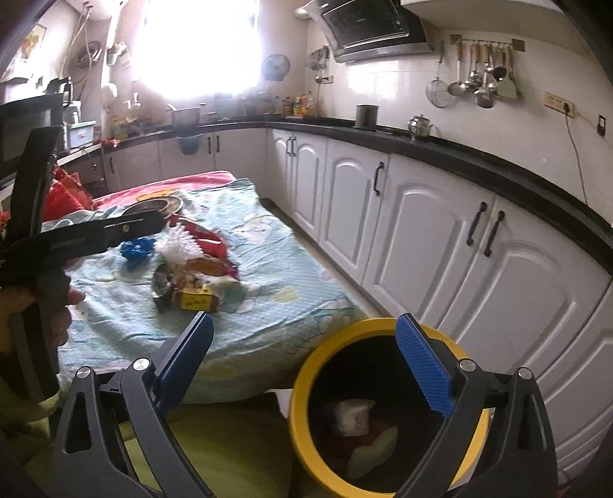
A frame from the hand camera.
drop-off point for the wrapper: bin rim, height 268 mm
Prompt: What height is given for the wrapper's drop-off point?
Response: 268 mm

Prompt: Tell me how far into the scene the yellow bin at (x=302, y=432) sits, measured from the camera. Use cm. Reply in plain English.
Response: Looks like 19.3 centimetres.

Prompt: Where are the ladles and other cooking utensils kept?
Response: They are hanging from a rail on the wall above the counter.

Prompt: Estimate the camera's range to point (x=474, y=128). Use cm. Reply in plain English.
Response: Close to 81.0 centimetres.

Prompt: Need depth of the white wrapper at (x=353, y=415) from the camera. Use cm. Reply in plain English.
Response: That's 29.9 centimetres.

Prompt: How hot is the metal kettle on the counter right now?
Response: I can't tell the kettle's temperature from a photo.

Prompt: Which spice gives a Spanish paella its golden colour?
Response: Saffron

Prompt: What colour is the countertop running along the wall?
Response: Black

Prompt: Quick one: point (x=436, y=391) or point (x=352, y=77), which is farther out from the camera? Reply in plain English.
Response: It would be point (x=352, y=77).

